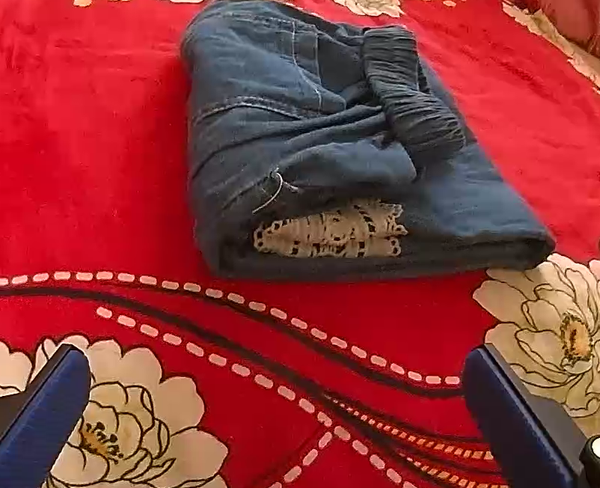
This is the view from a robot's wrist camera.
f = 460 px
Point (571, 406) is at a depth of 19 centimetres.
Given point (334, 486) and point (228, 279), the farther one from the lens is point (228, 279).
Comparing point (448, 180) and point (353, 191), the more distant object is point (448, 180).
The camera sees point (295, 277) at a depth of 19 centimetres.
Relative to the camera, point (332, 138) sits at a depth of 19 centimetres.
Point (295, 277) and point (228, 279) are 3 centimetres apart.
